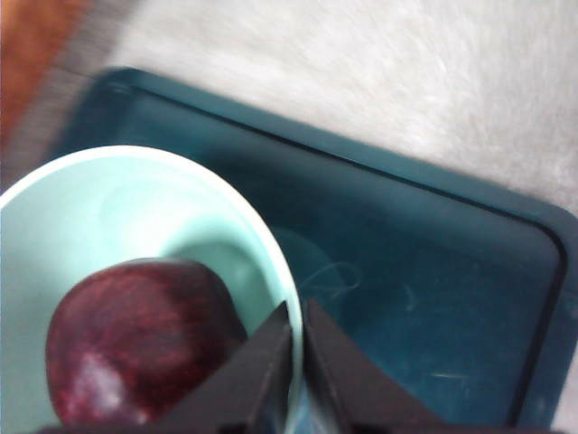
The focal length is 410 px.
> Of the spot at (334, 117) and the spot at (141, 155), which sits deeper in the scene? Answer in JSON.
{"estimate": "spot at (334, 117)"}
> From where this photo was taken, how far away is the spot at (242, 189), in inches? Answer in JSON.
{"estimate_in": 8}
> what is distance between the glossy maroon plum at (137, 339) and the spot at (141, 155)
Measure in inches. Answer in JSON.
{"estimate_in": 2}
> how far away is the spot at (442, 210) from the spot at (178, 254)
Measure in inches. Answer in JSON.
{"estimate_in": 5}
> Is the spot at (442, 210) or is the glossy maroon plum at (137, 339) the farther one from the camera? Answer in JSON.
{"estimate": "spot at (442, 210)"}
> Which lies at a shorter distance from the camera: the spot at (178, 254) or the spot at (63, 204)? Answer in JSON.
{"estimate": "spot at (63, 204)"}
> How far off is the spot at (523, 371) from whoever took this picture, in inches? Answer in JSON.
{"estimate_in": 7}
